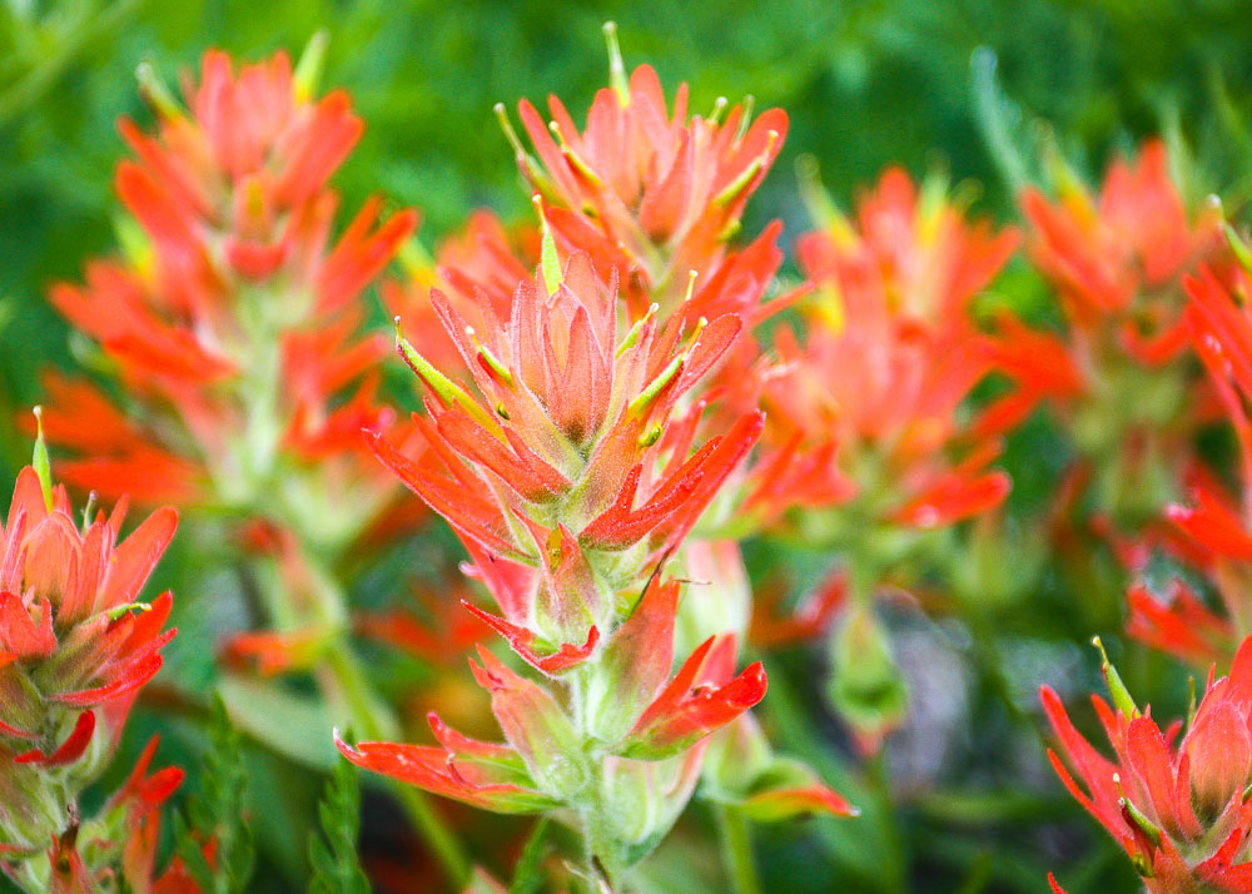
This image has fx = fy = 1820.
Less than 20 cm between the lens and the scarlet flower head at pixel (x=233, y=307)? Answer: No.
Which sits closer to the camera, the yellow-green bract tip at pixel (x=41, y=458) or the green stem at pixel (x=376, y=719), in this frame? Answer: yellow-green bract tip
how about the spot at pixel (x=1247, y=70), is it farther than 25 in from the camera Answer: No.
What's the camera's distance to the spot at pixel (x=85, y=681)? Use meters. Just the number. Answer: 0.226
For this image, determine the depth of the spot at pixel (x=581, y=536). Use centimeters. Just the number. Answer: 21.4
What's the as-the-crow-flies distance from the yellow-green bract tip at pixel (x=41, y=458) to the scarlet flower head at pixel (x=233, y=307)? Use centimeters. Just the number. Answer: 7.9
